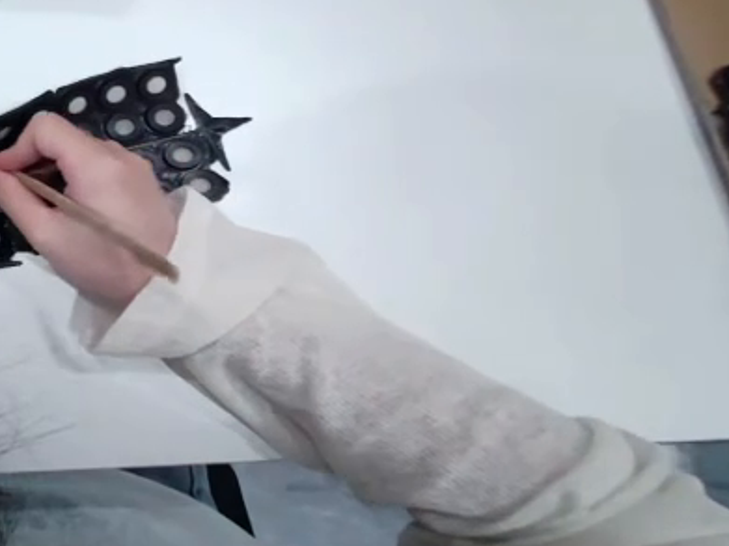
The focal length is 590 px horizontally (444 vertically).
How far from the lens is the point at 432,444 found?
27.0cm

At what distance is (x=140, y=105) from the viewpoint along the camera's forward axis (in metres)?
0.278

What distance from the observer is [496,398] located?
28.6 cm

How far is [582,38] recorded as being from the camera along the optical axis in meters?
0.428

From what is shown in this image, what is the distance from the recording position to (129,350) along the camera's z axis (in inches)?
9.38

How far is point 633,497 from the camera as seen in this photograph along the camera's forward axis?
28.3 cm

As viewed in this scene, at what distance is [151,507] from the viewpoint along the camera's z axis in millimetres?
386

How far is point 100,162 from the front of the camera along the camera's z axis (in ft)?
0.665
